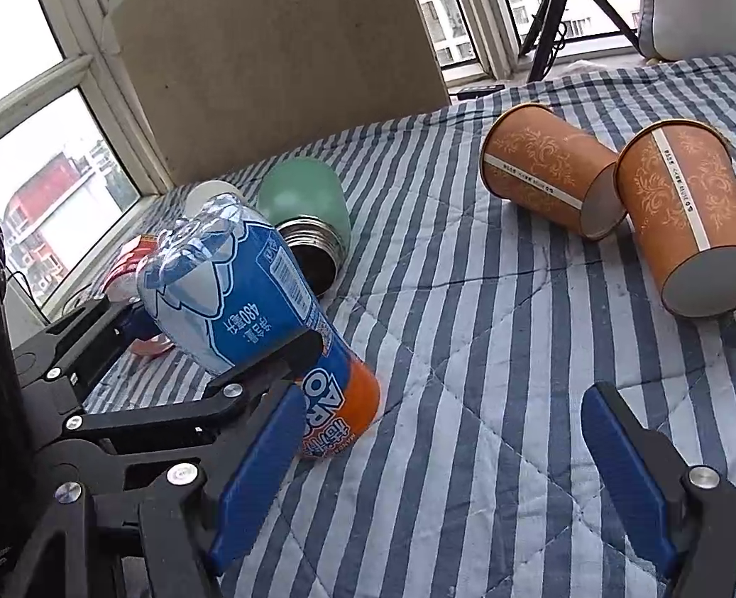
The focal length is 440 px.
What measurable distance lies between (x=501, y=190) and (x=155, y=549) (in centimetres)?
26.9

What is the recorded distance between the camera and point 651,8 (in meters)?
0.365

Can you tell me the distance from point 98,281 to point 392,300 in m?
0.571

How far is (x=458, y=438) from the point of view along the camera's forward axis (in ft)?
0.611

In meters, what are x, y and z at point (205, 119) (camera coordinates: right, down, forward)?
(-0.285, -0.293, 0.663)

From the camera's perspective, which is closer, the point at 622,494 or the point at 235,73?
the point at 622,494

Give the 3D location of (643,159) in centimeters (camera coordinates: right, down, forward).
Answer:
(13.2, -6.8, 17.5)

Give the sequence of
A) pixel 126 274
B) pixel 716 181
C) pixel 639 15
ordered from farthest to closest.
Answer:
1. pixel 639 15
2. pixel 126 274
3. pixel 716 181

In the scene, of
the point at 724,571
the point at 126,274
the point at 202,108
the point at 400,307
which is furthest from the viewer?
the point at 202,108

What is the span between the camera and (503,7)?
487mm

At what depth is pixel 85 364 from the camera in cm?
15.3

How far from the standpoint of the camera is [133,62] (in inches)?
25.12

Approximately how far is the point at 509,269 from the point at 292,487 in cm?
17.4

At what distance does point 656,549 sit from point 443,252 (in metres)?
0.245

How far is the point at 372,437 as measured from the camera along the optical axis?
20.8 cm

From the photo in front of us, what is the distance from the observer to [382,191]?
15.70 inches

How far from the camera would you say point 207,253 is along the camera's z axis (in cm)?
15.0

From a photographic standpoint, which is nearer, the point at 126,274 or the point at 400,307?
the point at 400,307

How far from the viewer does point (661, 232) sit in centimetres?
15.5

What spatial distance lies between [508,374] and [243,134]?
612mm

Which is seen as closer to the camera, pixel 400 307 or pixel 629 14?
pixel 400 307

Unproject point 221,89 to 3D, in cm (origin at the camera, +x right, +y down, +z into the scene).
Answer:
(-24.5, -32.5, 61.6)

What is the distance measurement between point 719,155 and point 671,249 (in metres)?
0.064
